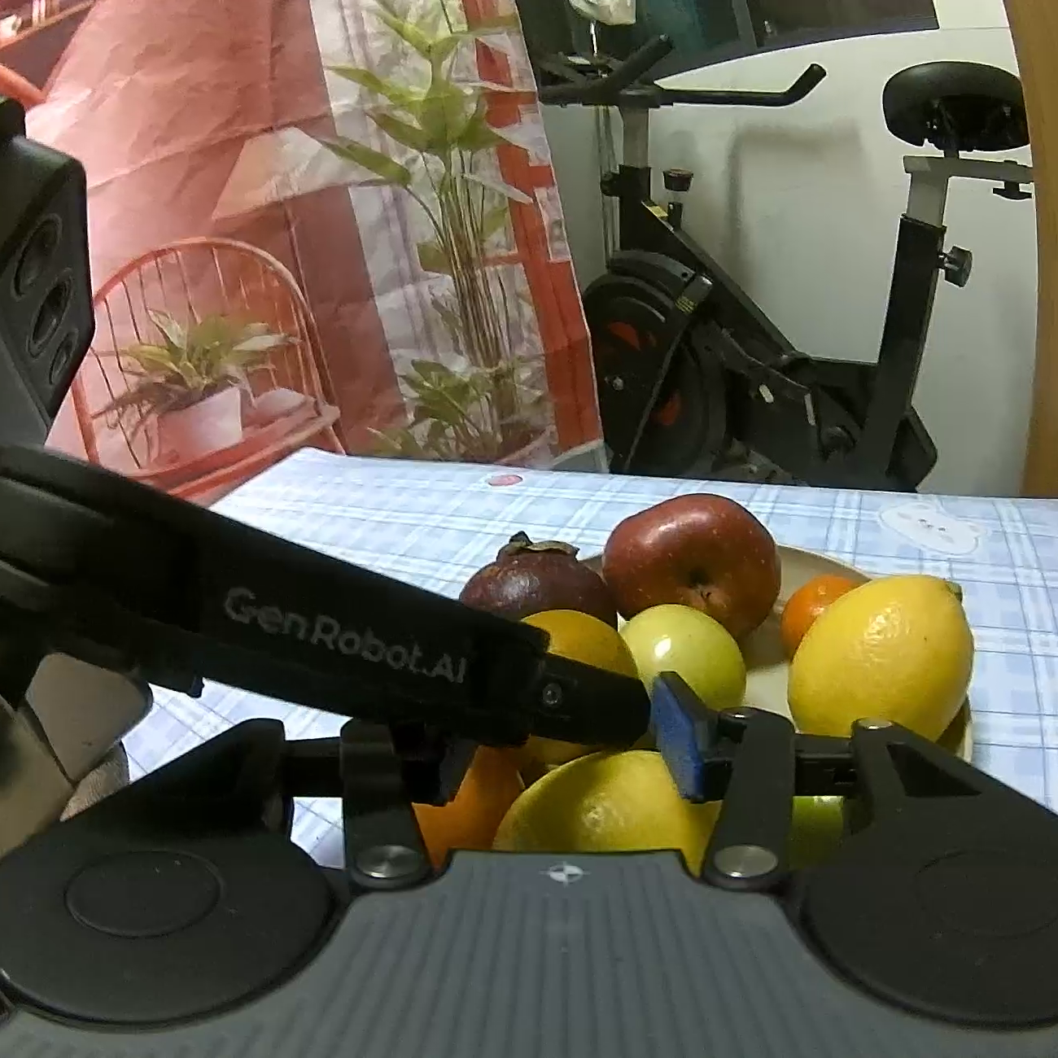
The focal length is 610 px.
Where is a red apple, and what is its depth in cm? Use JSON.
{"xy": [698, 553], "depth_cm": 21.7}
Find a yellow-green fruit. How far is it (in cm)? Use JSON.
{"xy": [888, 652], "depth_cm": 14.8}
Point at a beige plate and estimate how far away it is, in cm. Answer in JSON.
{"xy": [766, 662], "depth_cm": 22.5}
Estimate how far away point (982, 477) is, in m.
0.978
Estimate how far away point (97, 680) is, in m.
0.090
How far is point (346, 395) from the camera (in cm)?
94.5
